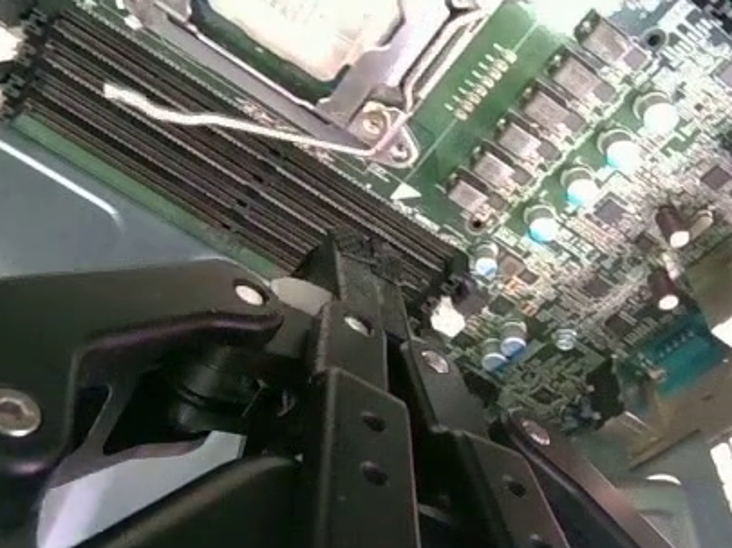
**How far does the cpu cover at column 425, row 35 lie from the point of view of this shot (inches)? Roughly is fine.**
7 in

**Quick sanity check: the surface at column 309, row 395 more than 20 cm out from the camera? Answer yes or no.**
no

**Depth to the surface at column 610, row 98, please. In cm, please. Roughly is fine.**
19 cm

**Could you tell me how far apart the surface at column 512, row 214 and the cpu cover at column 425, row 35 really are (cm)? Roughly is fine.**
6 cm

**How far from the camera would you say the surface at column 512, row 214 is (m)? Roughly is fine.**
0.22 m

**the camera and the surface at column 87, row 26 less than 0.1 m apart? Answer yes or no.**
no

